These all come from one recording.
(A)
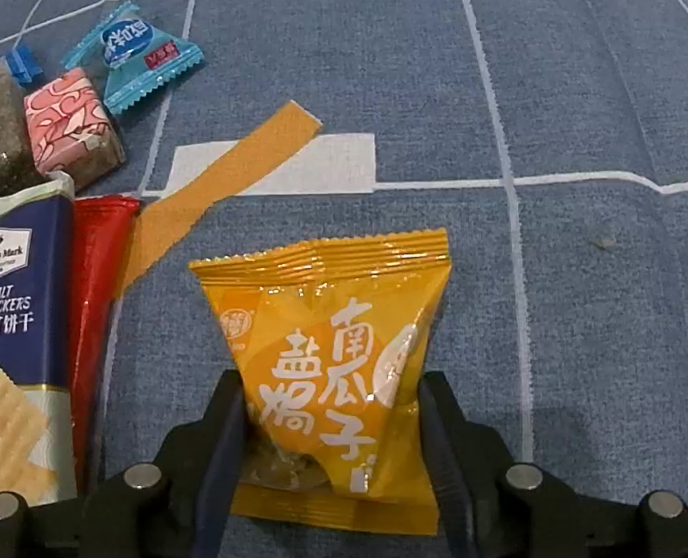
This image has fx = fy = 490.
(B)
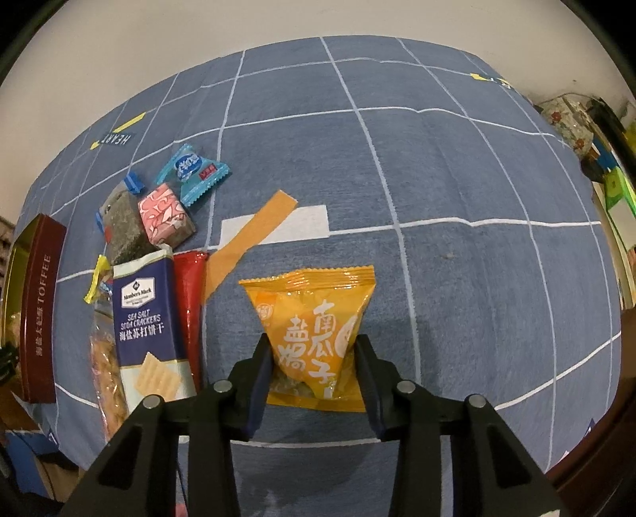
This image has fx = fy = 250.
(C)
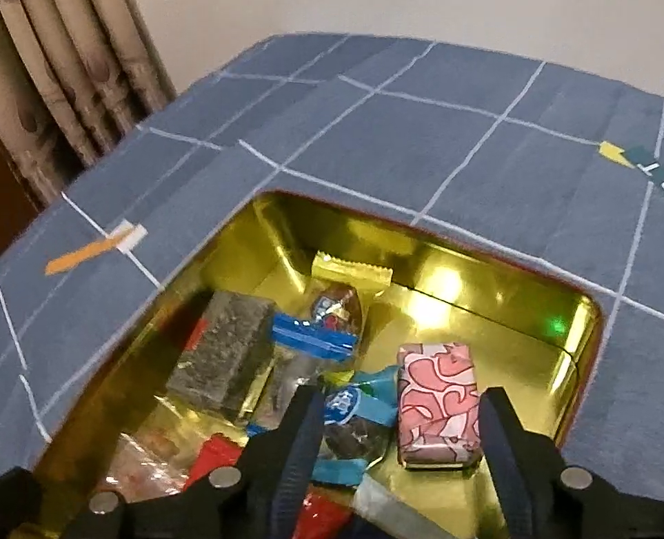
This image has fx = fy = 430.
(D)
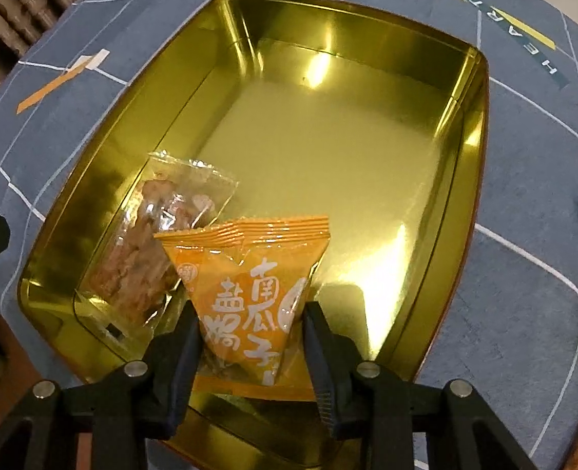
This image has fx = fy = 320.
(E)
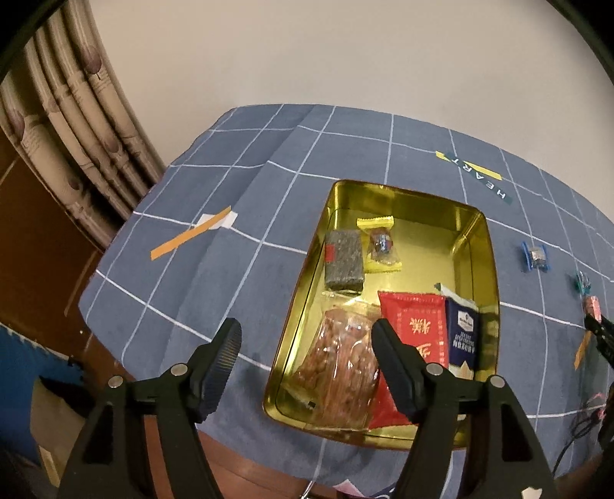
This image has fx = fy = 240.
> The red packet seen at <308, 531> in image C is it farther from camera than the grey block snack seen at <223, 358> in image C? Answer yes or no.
no
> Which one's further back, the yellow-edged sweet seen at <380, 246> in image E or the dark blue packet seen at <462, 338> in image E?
the yellow-edged sweet
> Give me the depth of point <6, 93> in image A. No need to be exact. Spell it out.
sixteen centimetres
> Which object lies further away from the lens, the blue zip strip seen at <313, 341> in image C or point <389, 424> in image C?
the blue zip strip seen at <313, 341> in image C
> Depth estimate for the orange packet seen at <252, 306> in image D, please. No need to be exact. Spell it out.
eleven centimetres
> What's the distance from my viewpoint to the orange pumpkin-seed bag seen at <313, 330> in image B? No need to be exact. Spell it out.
eleven centimetres
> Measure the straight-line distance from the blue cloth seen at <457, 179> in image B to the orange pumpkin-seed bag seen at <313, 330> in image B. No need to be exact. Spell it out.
fifteen centimetres
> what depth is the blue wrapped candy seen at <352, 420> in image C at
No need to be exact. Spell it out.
fifteen centimetres
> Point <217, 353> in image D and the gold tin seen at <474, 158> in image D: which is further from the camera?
the gold tin seen at <474, 158> in image D
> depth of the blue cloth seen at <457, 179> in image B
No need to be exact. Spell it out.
fifteen centimetres
